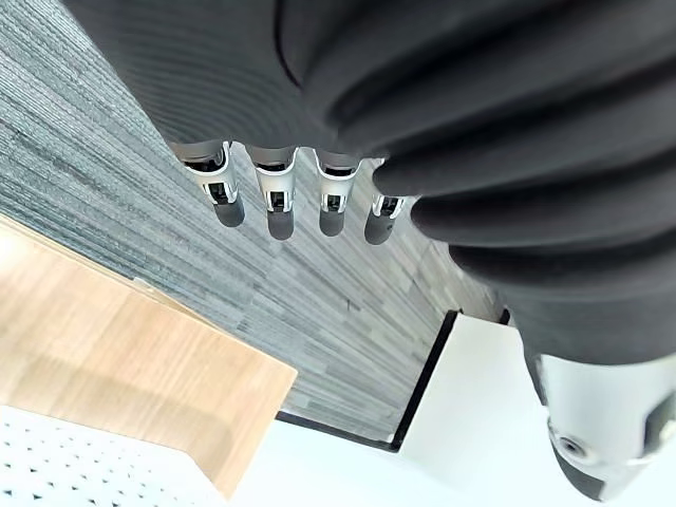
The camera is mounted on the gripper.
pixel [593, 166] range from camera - 4 centimeters
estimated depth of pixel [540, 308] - 7 centimeters
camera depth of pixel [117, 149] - 52 centimeters
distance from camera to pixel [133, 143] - 54 centimeters
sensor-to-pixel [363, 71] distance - 4 centimeters
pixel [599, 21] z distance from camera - 3 centimeters
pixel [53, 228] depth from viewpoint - 49 centimeters
